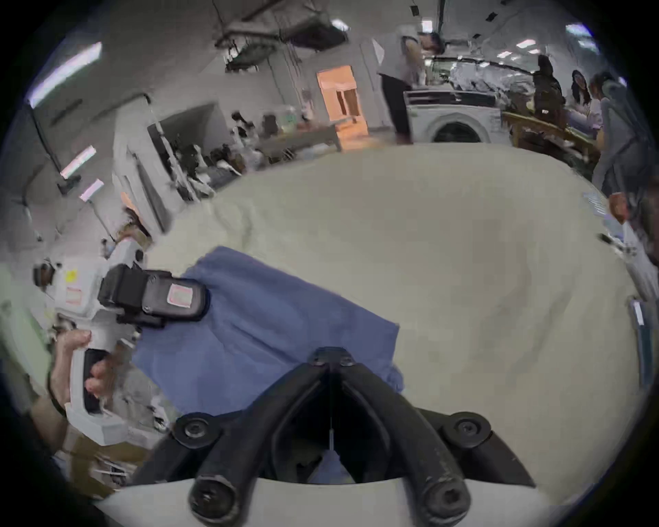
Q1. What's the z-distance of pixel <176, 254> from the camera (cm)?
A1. 51.5 centimeters

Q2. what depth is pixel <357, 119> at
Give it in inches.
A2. 190.0 inches

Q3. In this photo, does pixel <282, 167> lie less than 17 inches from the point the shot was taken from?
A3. nope

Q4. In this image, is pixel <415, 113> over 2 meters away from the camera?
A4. nope

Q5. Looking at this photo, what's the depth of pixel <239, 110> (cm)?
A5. 362.5 centimeters

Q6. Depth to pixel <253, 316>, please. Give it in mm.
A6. 239 millimeters

